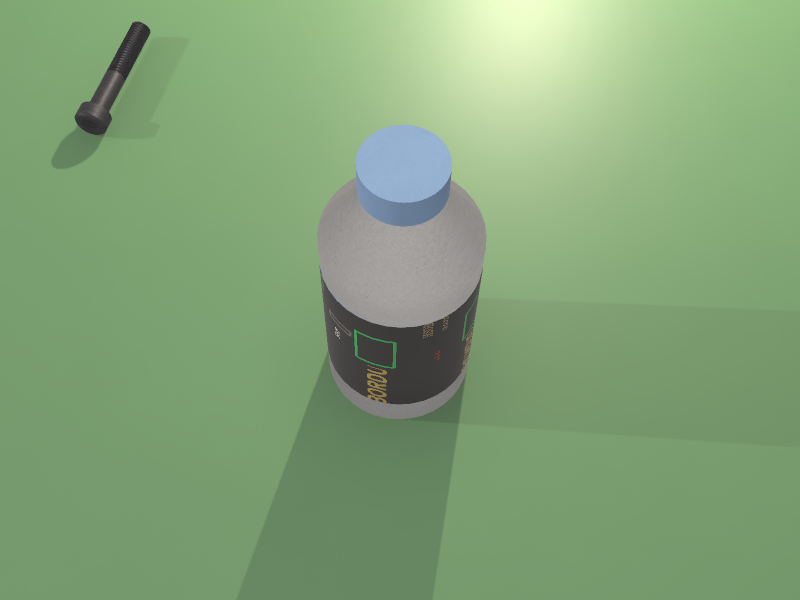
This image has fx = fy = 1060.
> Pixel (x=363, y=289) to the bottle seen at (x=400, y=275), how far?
1.4 cm.
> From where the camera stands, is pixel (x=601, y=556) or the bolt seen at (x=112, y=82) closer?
Pixel (x=601, y=556).
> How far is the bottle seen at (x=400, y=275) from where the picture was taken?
34.3 cm.
